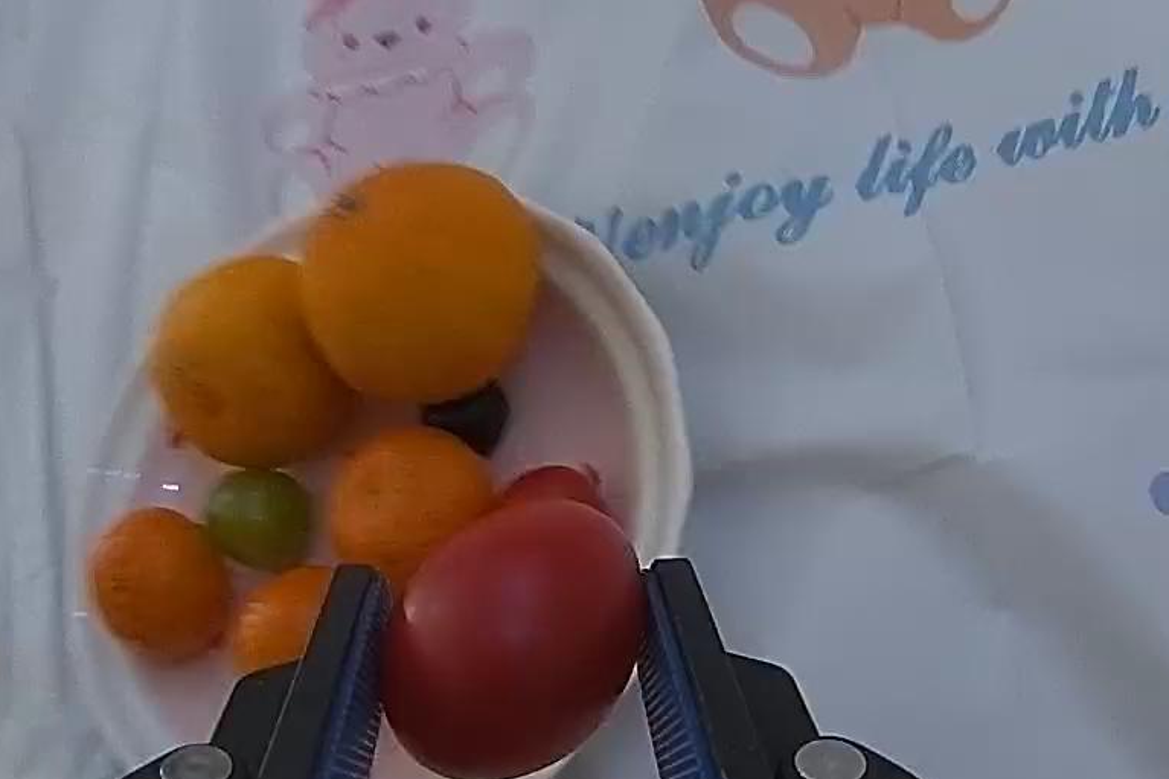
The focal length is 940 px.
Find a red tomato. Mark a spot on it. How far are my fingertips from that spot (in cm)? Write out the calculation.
Where the fingertips would meet: at (521, 610), depth: about 12.9 cm
Red tomato: at (512, 642), depth: about 10.1 cm
Ahead = object depth - fingertip depth = 10.1 - 12.9 = -2.8 cm
Right of the fingertips: about -0.1 cm
Down from the fingertips: about -0.4 cm
Distance = sqrt(ahead^2 + right^2 + down^2) = sqrt((-2.8)^2 + (-0.1)^2 + (-0.4)^2) = 2.8 cm
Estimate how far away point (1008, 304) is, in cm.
20.1
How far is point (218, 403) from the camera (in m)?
0.249
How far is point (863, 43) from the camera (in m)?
0.243
